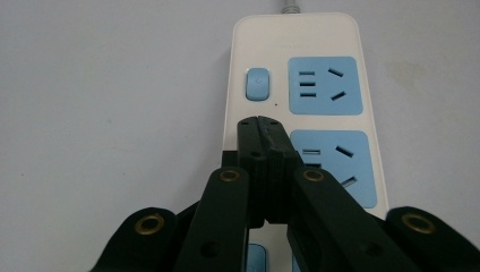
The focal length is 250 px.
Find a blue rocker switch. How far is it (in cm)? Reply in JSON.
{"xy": [257, 74], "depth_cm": 12.7}
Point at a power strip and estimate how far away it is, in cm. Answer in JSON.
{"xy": [299, 84], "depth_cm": 12.4}
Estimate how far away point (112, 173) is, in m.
0.15
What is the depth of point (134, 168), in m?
0.15
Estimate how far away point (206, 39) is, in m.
0.18
